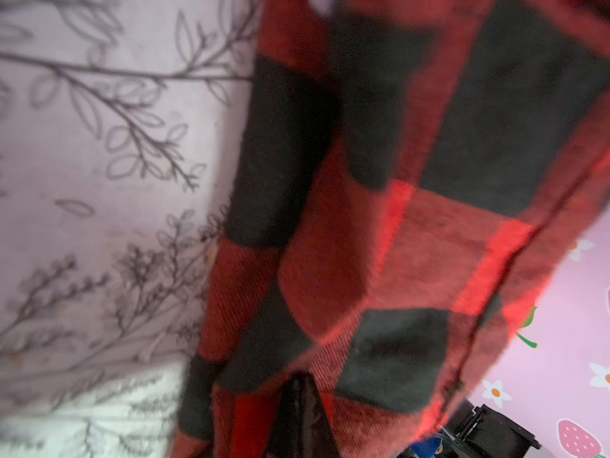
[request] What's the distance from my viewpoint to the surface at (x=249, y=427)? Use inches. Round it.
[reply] 3
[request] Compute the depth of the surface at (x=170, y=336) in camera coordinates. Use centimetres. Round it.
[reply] 8
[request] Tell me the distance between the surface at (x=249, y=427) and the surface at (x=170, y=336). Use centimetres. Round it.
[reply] 3
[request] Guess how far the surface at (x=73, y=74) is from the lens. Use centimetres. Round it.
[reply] 4
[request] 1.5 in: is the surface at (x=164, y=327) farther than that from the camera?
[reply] yes
